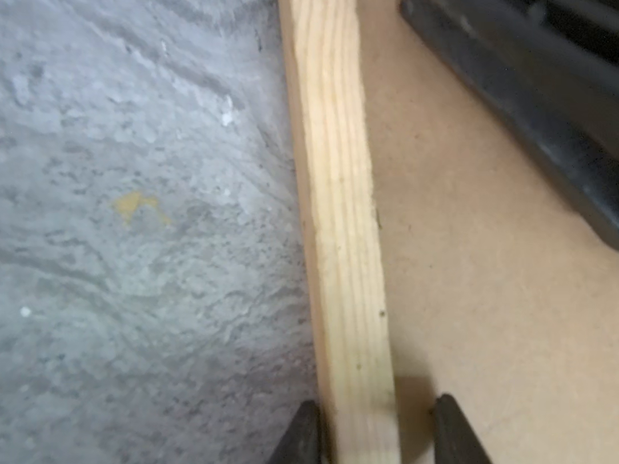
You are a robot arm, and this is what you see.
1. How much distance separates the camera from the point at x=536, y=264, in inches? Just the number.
4.0
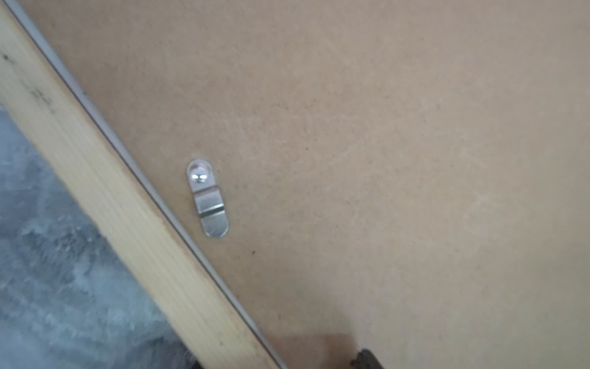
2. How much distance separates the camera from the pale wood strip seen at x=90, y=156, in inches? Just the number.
3.1
